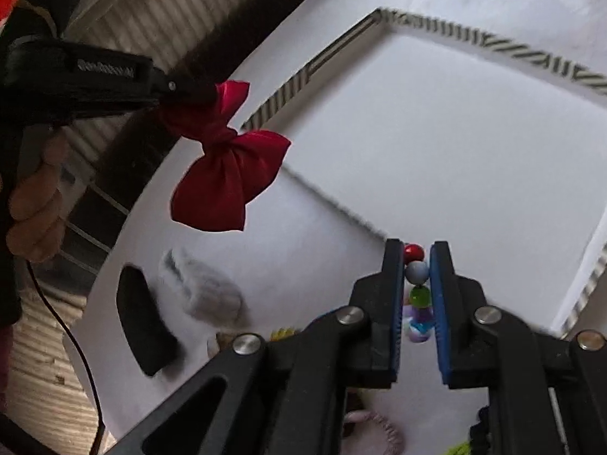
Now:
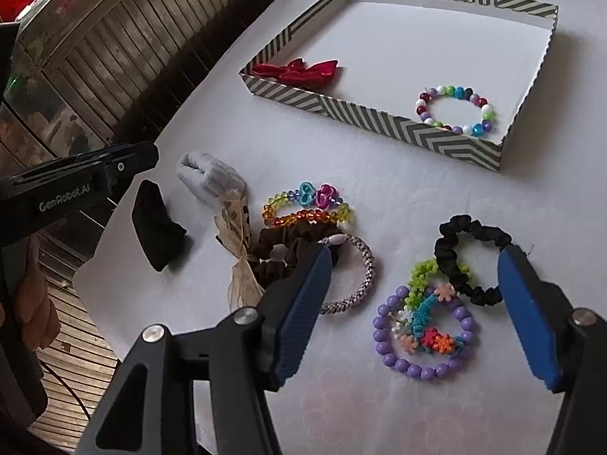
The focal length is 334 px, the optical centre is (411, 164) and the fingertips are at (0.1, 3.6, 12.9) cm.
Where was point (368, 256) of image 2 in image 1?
[392, 434]
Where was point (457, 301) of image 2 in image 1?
out of view
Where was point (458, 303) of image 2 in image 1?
out of view
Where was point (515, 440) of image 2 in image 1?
out of view
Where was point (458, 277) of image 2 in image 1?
out of view
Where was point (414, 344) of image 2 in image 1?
out of view
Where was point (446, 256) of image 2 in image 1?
[484, 451]
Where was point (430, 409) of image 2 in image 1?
out of view
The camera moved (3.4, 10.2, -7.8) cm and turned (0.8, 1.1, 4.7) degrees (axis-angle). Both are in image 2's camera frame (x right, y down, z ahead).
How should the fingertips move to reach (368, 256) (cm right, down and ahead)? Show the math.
Match in image 1: (392, 434)
Lens distortion: too large to triangulate
Depth by eye: about 23.1 cm
Right of the camera: about -3.1 cm
Down from the camera: about 6.6 cm
From the fingertips = (right, down, depth) - fingertips = (-3.1, 6.6, 23.1) - (0.1, 3.6, 12.9) = (-3.2, 3.0, 10.2) cm
Would closing now pinch that exact spot? no
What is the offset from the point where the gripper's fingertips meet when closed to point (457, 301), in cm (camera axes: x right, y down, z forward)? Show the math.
Match in image 1: out of view, so can't triangulate
Depth by eye: about 20.6 cm
Right of the camera: about 3.1 cm
Down from the camera: about 9.1 cm
From the fingertips = (right, down, depth) - fingertips = (3.1, 9.1, 20.6) - (0.1, 3.6, 12.9) = (3.0, 5.5, 7.7) cm
Would closing now pinch that exact spot? no
